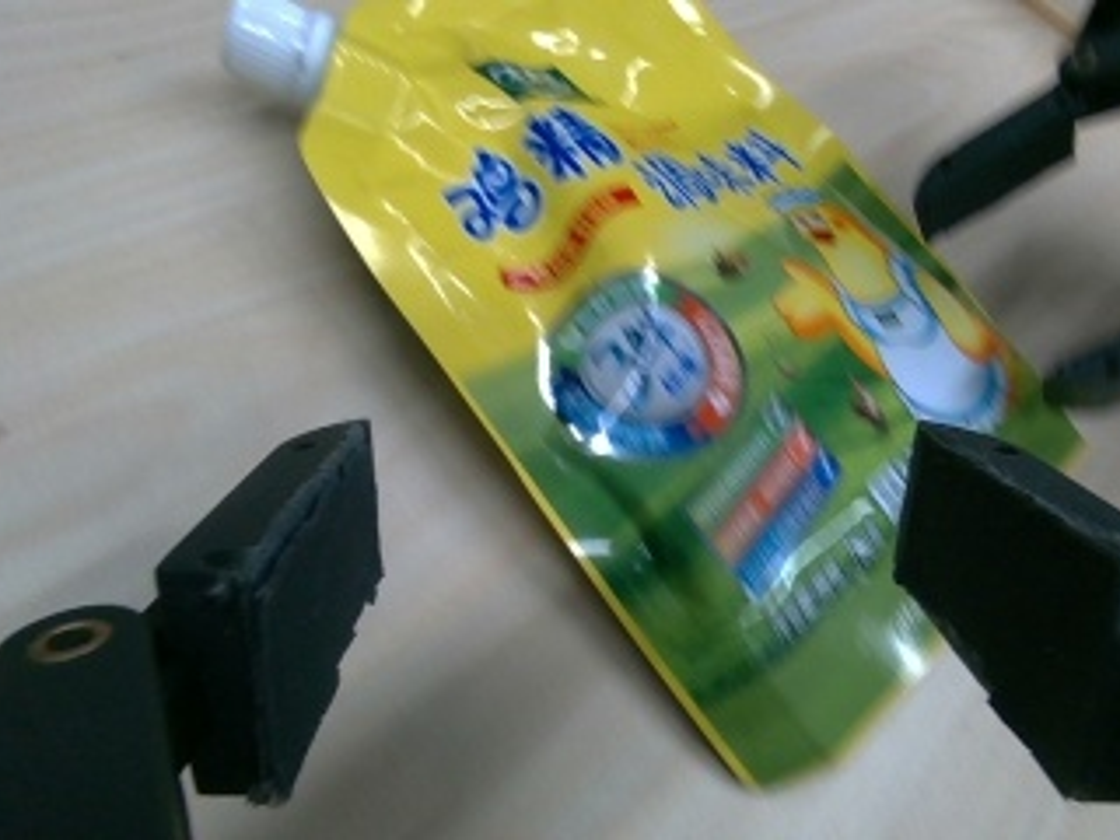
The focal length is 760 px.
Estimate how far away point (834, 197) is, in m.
0.20
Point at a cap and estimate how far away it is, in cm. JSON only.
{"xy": [278, 40], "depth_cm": 16.7}
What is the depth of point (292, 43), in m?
0.17
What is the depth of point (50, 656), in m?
0.06
